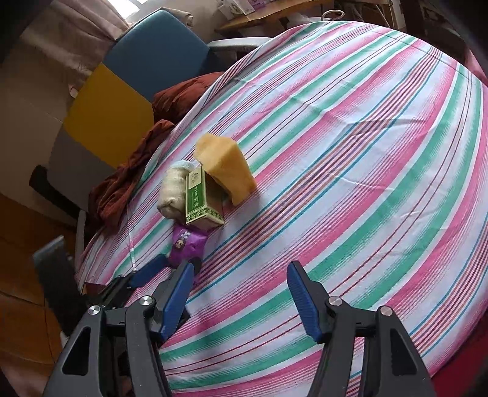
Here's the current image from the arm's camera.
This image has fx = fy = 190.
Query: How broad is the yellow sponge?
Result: 0.035 m.
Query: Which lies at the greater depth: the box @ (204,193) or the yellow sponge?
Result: The box.
